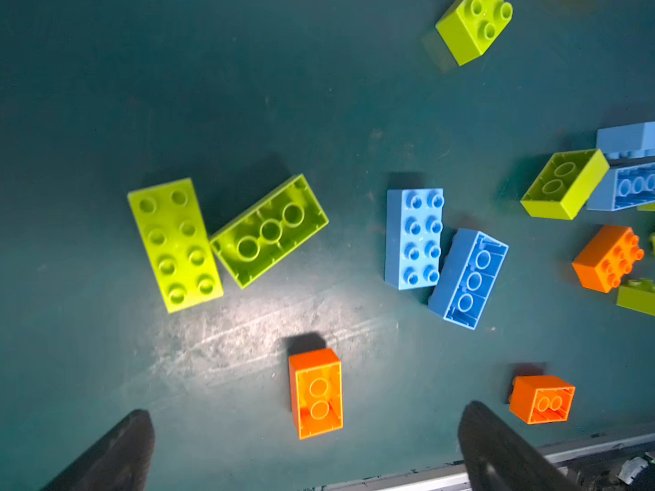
Which way, right or left in the image, would the lime green lego seen at (x=164, y=205) be shoved if the small green brick seen at (x=646, y=297) were pushed straight into it? -> left
In a vertically flipped version of this photo, is the orange lego seen at (x=610, y=254) on the left or right? -> right
Which would survive longer if the image were gradually cropped from the right: the lime green lego seen at (x=164, y=205) or the small green brick seen at (x=646, y=297)? -> the lime green lego
Were both items moved onto the same ray from the camera without changing their distances, which would be the occluder, the lime green lego seen at (x=164, y=205) or the orange lego seen at (x=610, y=254)? -> the lime green lego
If someone denied that the lime green lego seen at (x=164, y=205) is farther from the camera than the small green brick seen at (x=646, y=297), would they be wrong or right? -> right
